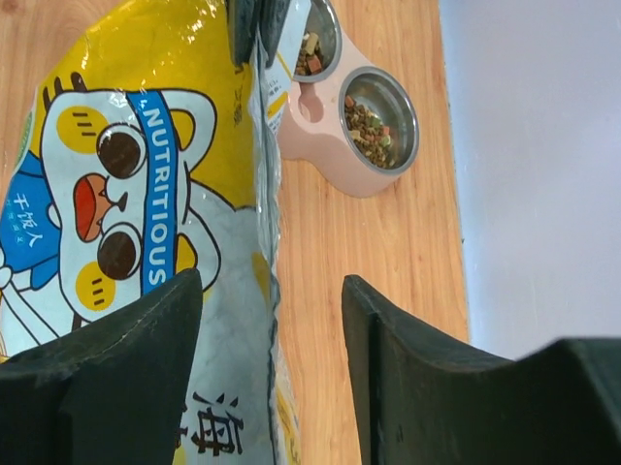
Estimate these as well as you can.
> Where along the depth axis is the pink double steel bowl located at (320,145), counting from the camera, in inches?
18.3 inches
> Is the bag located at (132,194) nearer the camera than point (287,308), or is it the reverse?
The bag located at (132,194)
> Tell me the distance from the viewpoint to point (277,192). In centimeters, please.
14.8 centimeters
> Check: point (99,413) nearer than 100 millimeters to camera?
Yes
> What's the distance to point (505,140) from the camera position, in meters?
0.631 meters
